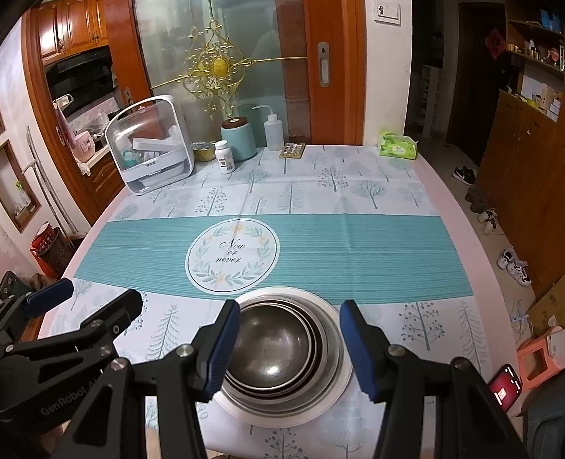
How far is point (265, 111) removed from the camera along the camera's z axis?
2.413 feet

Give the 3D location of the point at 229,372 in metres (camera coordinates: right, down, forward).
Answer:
(-0.062, 0.161, 0.227)

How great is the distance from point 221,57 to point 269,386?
2.895 ft

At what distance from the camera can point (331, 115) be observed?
73.7 centimetres

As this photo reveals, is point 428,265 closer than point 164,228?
Yes

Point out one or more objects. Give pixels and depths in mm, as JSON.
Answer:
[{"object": "white plate", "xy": [327, 398], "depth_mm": 245}]

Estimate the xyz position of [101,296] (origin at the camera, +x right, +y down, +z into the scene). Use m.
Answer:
(-0.425, 0.149, 0.412)

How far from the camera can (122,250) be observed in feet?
1.692

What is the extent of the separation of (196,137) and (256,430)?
97.4cm

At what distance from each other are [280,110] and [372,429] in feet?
2.985

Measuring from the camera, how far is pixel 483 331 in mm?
273

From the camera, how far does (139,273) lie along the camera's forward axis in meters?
0.455

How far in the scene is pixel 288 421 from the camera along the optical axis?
0.228m

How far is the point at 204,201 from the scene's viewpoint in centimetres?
61.6

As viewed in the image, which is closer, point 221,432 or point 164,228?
point 221,432

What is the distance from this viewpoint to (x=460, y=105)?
2047 mm

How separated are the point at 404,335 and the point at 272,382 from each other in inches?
8.84

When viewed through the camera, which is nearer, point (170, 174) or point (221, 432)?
point (221, 432)
